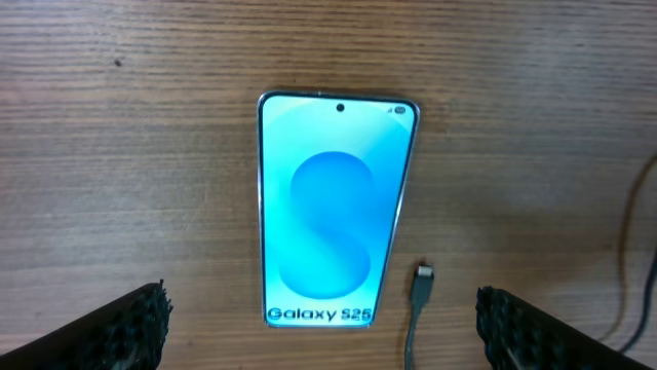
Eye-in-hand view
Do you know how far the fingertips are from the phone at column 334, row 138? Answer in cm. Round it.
Around 8 cm.
